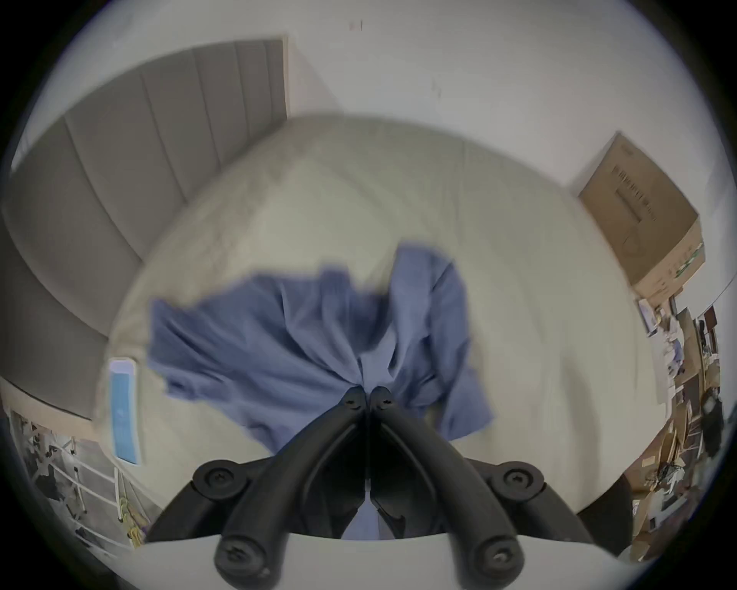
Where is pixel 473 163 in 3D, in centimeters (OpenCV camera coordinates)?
(34.6, -44.0, 58.1)

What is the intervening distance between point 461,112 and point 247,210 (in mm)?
869

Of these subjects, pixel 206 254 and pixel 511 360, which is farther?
pixel 206 254

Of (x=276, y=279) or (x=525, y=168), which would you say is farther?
(x=525, y=168)

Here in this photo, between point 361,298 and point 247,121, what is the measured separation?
63.1cm

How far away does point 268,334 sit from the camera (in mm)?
234

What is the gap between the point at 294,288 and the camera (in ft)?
0.909

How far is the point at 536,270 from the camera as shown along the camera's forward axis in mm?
364

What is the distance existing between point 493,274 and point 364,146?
0.485 m

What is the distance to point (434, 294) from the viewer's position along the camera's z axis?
287mm

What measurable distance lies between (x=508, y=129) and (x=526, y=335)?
35.27 inches

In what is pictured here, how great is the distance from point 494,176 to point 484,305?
1.725 ft

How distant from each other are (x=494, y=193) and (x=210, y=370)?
0.707 meters

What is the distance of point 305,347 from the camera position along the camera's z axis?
236 millimetres

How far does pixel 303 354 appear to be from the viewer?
0.781 feet

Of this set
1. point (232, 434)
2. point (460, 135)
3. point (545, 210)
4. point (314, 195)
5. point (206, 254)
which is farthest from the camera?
point (460, 135)

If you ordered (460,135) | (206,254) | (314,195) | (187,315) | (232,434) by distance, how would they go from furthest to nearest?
(460,135) > (314,195) > (206,254) > (187,315) > (232,434)

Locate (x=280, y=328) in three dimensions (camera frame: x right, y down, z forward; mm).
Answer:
(-106, 39, 246)

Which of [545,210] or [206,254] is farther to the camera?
[545,210]

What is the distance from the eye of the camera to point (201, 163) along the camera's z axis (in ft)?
1.111

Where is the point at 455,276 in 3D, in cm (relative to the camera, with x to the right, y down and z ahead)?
(13.2, -3.0, 31.5)

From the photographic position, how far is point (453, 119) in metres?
0.648

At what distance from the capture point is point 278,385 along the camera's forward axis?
0.211 m
